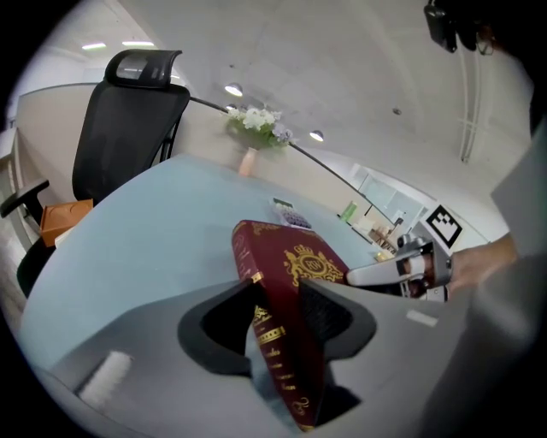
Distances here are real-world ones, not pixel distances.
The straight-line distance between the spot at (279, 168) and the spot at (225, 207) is 20.2 inches.
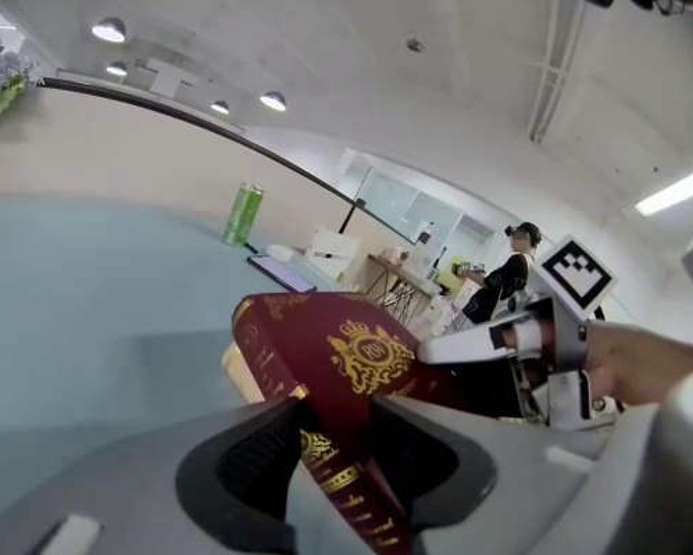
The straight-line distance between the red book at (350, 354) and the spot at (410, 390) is 2.2 inches.
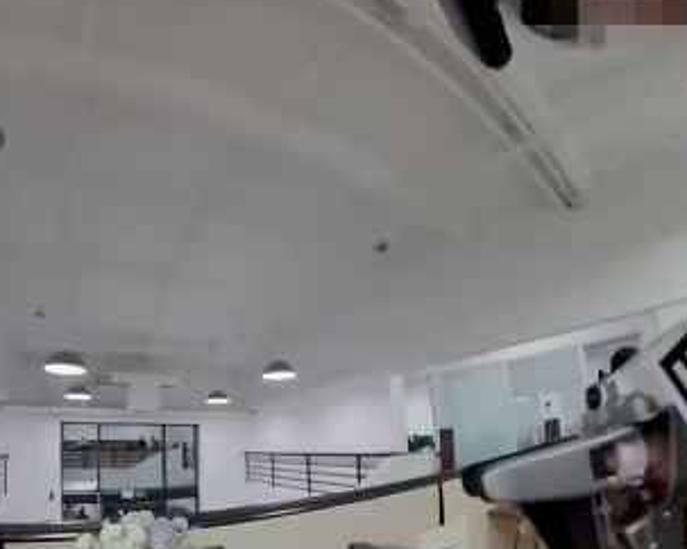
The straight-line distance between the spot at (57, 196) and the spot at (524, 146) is 159.0 inches.
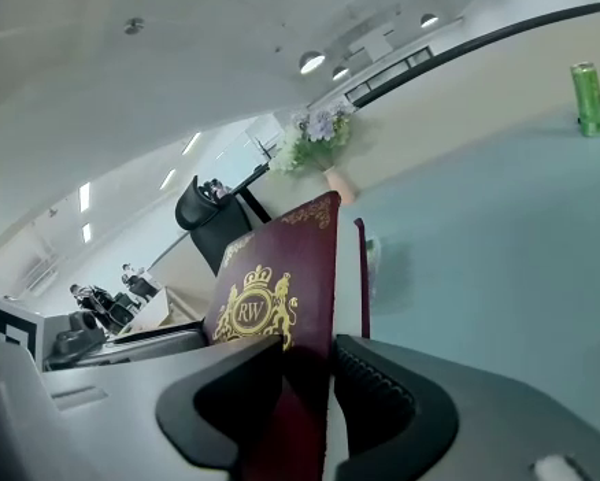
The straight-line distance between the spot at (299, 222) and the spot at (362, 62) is 276.0 inches.
